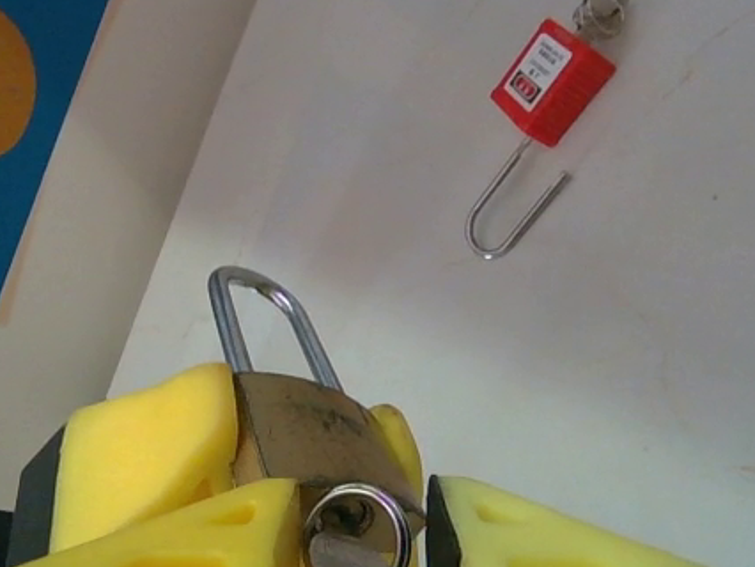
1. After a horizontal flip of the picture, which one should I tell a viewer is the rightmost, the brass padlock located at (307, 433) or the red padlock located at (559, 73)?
The brass padlock.
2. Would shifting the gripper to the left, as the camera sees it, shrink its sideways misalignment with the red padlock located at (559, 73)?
No.
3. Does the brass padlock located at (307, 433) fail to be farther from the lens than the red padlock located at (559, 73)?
Yes.
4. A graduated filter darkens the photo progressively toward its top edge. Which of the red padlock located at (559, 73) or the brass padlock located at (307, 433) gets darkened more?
The red padlock.
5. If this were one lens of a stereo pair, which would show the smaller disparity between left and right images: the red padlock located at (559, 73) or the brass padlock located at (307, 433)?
The red padlock.
